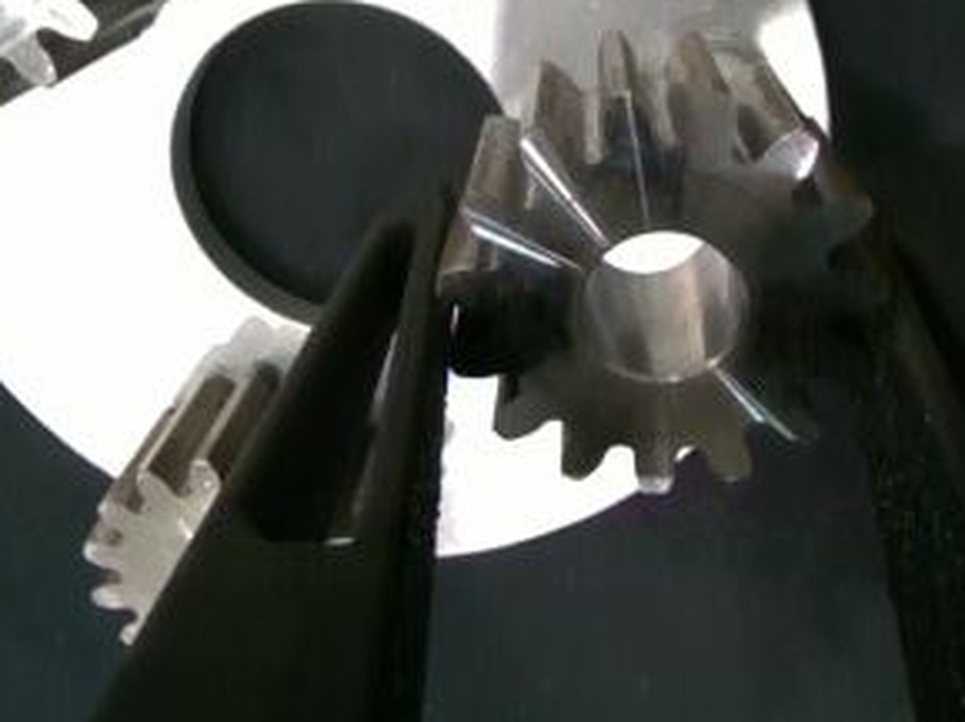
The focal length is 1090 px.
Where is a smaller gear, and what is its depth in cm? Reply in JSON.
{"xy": [161, 496], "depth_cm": 14.9}
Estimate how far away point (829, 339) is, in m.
0.106
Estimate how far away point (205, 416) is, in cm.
16.3
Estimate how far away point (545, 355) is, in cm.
10.8
